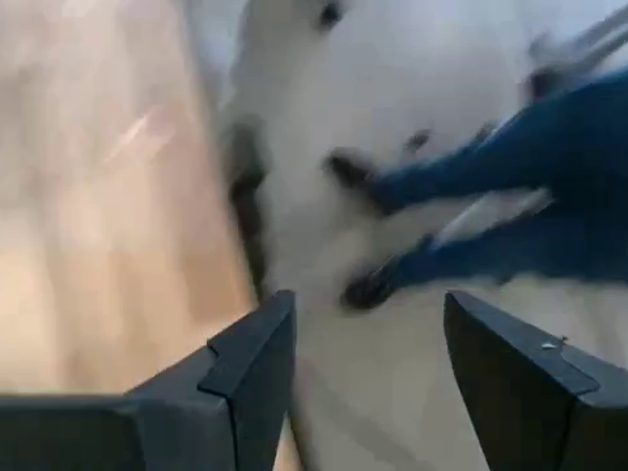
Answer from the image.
pixel (304, 175) z distance from camera (cm): 132
pixel (424, 194) depth value (cm): 118
depth to pixel (558, 18) (cm): 203
range to pixel (75, 279) (cm): 31
more distant of pixel (228, 261) / pixel (355, 136): pixel (355, 136)
depth reading for pixel (96, 237) (cm): 32
